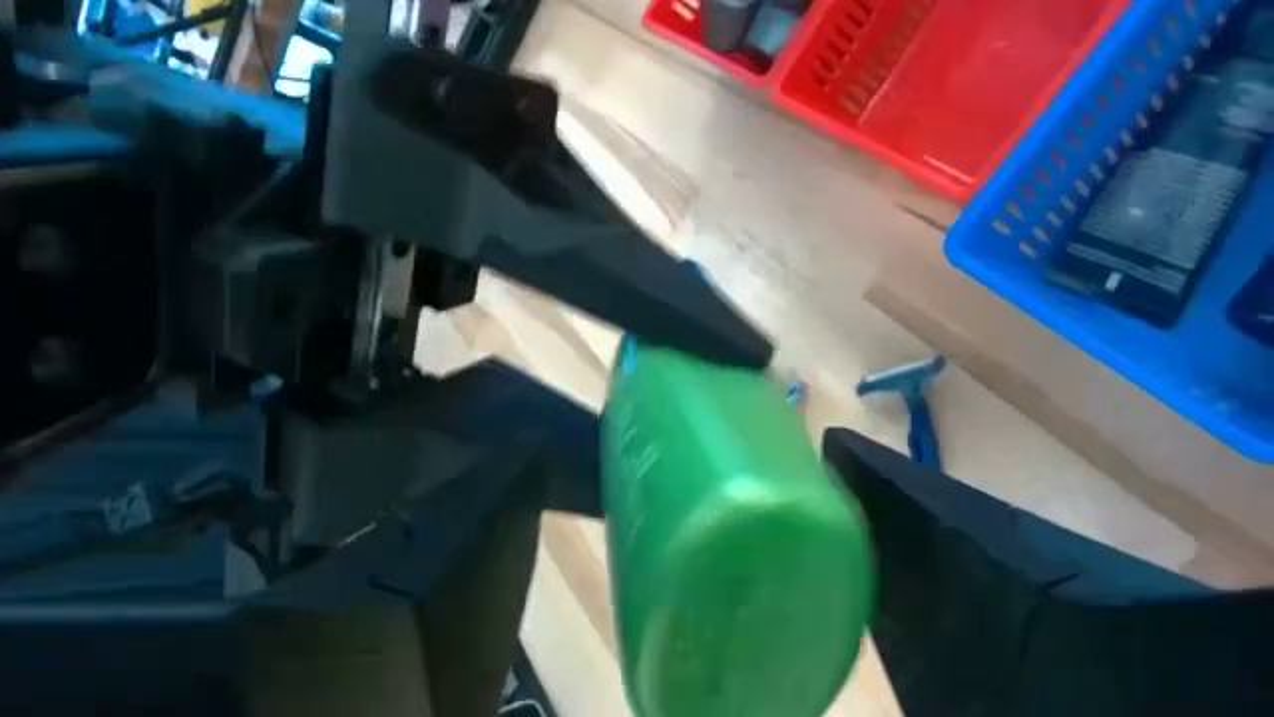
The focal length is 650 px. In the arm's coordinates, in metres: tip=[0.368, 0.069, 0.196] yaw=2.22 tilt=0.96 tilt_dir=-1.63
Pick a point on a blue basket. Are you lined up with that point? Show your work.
Blue basket: pixel (1205, 369)
Going straight down, the gripper lands at: (697, 465)
Gap right in the image ≈ 0.048 m
Gap up in the image ≈ 0.037 m
Image right, in the arm's axes = (cos(yaw), sin(yaw)) = (cos(2.22), sin(2.22)) = (-0.605, 0.797)
Image up, in the arm's axes = (-sin(yaw), cos(yaw)) = (-0.797, -0.605)
Move = gap right × image right + gap up × image up = 0.048 × (-0.605, 0.797) + 0.037 × (-0.797, -0.605) = (-0.059, 0.016) m
New position = tip + move = (0.368, 0.069) + (-0.059, 0.016) = (0.309, 0.085) m
Length of the move = √((-0.059)² + 0.016²) = 0.061 m
Lined up (within 0.02 m)? 0.061 ≥ 0.02, so no
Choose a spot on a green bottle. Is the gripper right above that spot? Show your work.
Green bottle: pixel (737, 526)
Going straight down, the gripper lands at: (697, 465)
Gap right in the image ≈ 0.030 m
Gap up in the image ≈ -0.007 m
Image right, in the arm's axes = (cos(yaw), sin(yaw)) = (cos(2.22), sin(2.22)) = (-0.605, 0.797)
Image up, in the arm's axes = (-sin(yaw), cos(yaw)) = (-0.797, -0.605)
Move = gap right × image right + gap up × image up = 0.030 × (-0.605, 0.797) + (-0.007) × (-0.797, -0.605) = (-0.013, 0.028) m
New position = tip + move = (0.368, 0.069) + (-0.013, 0.028) = (0.355, 0.097) m
Length of the move = √((-0.013)² + 0.028²) = 0.031 m
Lined up (within 0.02 m)? 0.031 ≥ 0.02, so no
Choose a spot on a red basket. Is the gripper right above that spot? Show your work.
Red basket: pixel (926, 78)
Going straight down, the gripper lands at: (697, 465)
Gap right in the image ≈ -0.032 m, after correcting for the viewing angle (in raw pixels, the point is right of the landing spot)
Gap up in the image ≈ 0.183 m
Image right, in the arm's axes = (cos(yaw), sin(yaw)) = (cos(2.22), sin(2.22)) = (-0.605, 0.797)
Image up, in the arm's axes = (-sin(yaw), cos(yaw)) = (-0.797, -0.605)
Move = gap right × image right + gap up × image up = -0.032 × (-0.605, 0.797) + 0.183 × (-0.797, -0.605) = (-0.126, -0.136) m
New position = tip + move = (0.368, 0.069) + (-0.126, -0.136) = (0.242, -0.067) m
Length of the move = √((-0.126)² + (-0.136)²) = 0.185 m
Lined up (within 0.02 m)? 0.185 ≥ 0.02, so no
